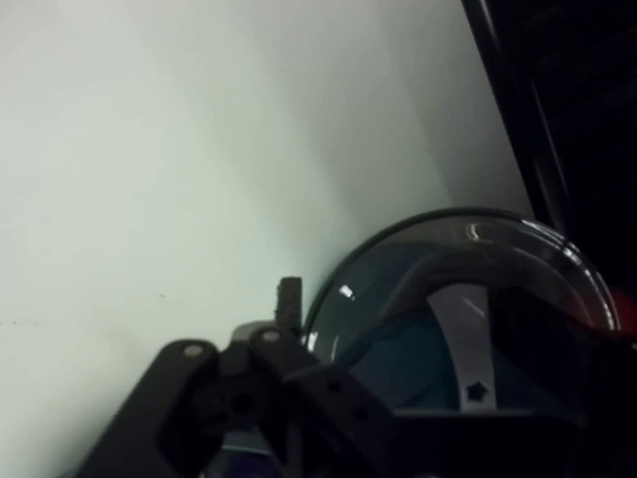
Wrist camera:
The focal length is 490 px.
which is nearer, the spot at 97,164 or the lid at 404,266
Tell me briefly.
Closer: the lid at 404,266
Camera-to-spot at 280,295 range? Tell me briefly.
Close to 14.4 centimetres.
Depth estimate for the spot at 208,286, please. Answer in a sentence.
Its depth is about 24.5 centimetres.
The spot at 73,251 — depth? Answer in a sentence.
I'd say 23.6 centimetres.
Quick one: depth of the spot at 237,174? Tell me briefly.
About 22.3 centimetres.
